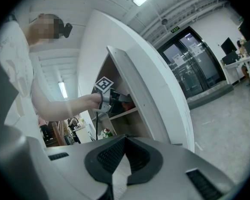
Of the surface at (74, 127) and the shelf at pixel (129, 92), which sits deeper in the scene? It would be the surface at (74, 127).
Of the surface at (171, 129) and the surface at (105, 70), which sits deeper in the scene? It would be the surface at (105, 70).
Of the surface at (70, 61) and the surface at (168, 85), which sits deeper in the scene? It would be the surface at (70, 61).
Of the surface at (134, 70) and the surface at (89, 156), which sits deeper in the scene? It would be the surface at (134, 70).
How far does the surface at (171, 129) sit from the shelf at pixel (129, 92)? My estimate is 27.3 centimeters.
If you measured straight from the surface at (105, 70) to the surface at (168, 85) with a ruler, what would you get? Just about 34.8 centimeters.
